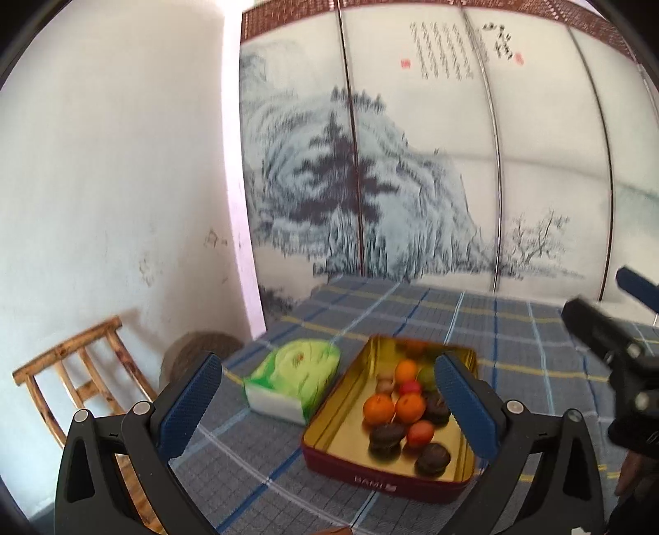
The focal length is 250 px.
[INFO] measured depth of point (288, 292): 108.3 centimetres.
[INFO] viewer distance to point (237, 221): 106.3 centimetres.
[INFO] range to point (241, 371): 40.0 centimetres.
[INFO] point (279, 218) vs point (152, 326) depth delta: 23.7 centimetres.
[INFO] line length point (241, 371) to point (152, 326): 59.4 centimetres.
